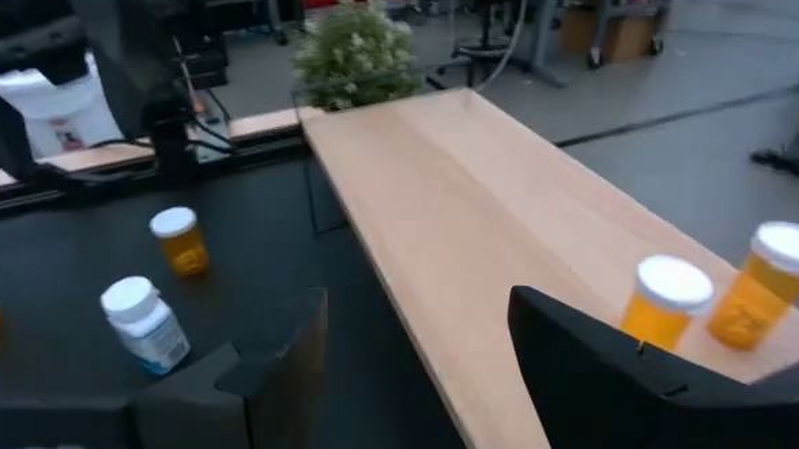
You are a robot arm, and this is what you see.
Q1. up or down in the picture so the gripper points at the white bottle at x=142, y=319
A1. Should be down.

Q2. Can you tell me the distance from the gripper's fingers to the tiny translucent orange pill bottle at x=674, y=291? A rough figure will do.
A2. The gap is 12 centimeters.

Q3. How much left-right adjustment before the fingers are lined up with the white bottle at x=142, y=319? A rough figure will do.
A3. My estimate is 20 centimeters to the left.

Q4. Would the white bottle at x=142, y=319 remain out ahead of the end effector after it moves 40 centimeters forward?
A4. no

